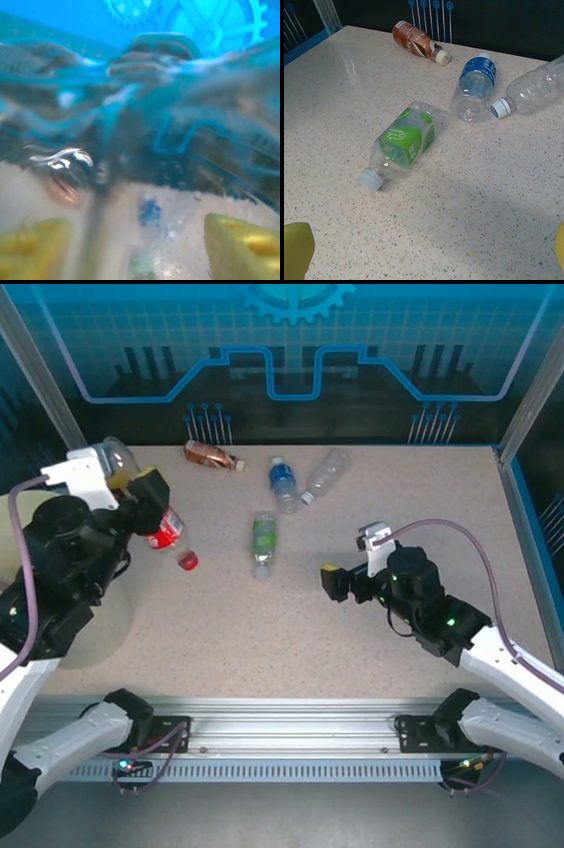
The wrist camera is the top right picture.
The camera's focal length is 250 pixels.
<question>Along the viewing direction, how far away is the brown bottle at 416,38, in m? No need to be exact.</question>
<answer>0.57 metres</answer>
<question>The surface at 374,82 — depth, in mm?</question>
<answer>556 millimetres</answer>
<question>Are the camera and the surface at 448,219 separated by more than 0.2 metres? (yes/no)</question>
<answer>yes</answer>
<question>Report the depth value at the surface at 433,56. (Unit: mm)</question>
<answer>554 millimetres</answer>
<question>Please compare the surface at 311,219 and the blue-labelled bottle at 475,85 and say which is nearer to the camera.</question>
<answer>the surface at 311,219</answer>
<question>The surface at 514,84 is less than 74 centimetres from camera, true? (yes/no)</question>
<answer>yes</answer>
